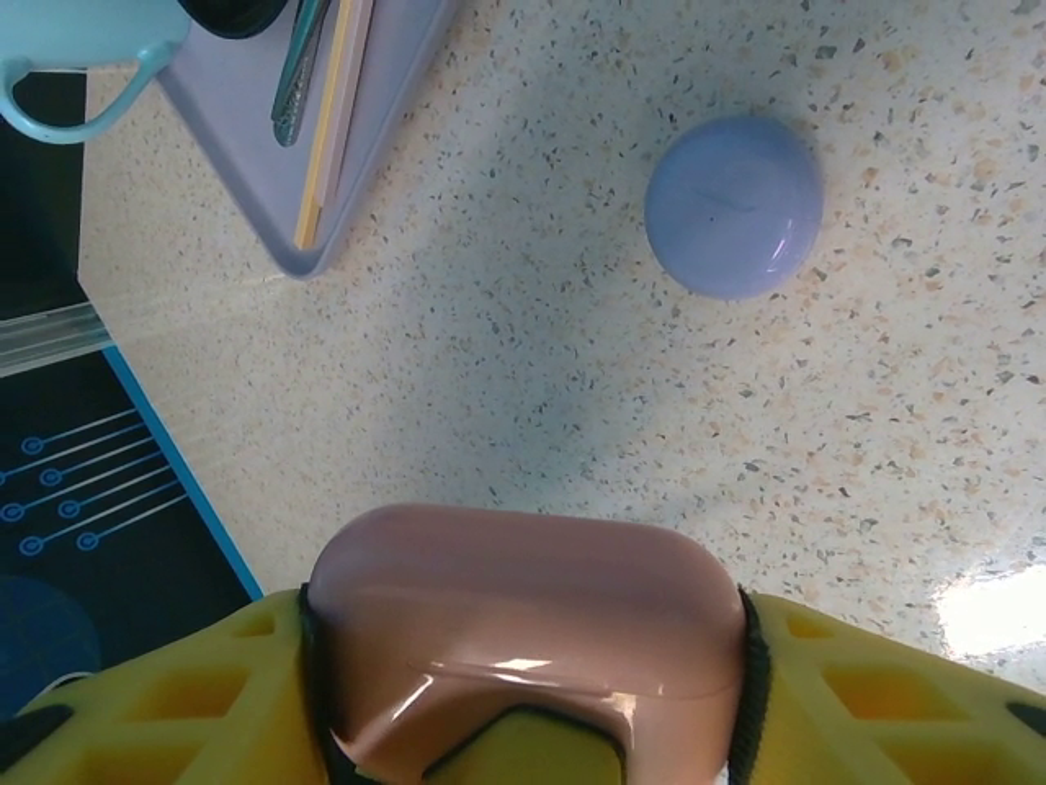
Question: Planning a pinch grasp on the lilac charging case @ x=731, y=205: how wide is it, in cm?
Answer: 4.8 cm

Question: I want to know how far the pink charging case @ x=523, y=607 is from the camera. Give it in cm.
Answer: 7.5 cm

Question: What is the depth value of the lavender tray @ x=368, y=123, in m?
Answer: 0.272 m

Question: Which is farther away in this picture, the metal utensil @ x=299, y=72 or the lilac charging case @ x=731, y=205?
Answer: The metal utensil

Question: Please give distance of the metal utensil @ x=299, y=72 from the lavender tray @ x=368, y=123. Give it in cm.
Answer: 4.3 cm

